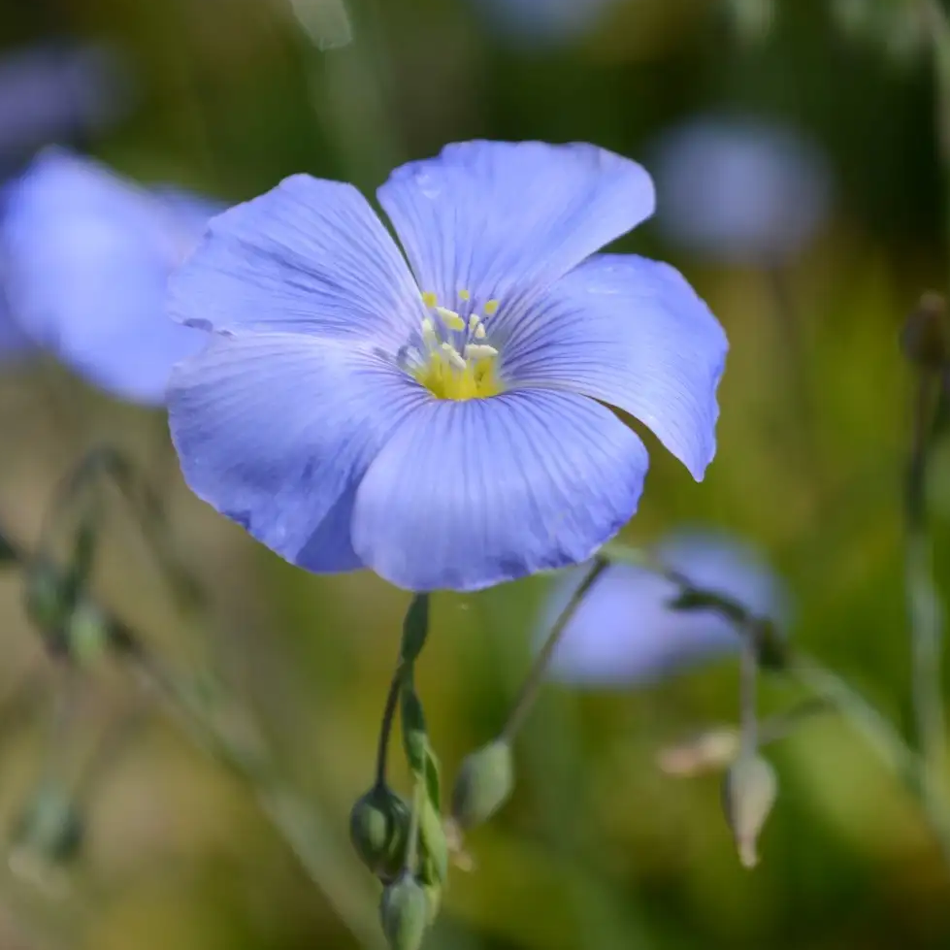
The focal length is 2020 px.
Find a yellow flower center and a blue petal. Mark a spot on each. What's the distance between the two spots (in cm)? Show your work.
Yellow flower center: pixel (456, 350), depth ≈ 12.4 cm
Blue petal: pixel (497, 489), depth ≈ 10.4 cm
Offset in the image plane ≈ 0.8 cm
Depth offset = 12.4 - 10.4 = 2.0 cm
Distance = sqrt(offset in the image plane^2 + depth offset^2) = sqrt(0.8^2 + 2.0^2) = 2.2 cm
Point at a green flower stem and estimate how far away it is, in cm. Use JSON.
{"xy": [548, 650], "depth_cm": 11.4}
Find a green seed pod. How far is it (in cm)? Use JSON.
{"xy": [748, 802], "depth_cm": 11.7}
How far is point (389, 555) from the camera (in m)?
0.101
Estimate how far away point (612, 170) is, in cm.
12.3
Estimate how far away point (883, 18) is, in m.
0.144
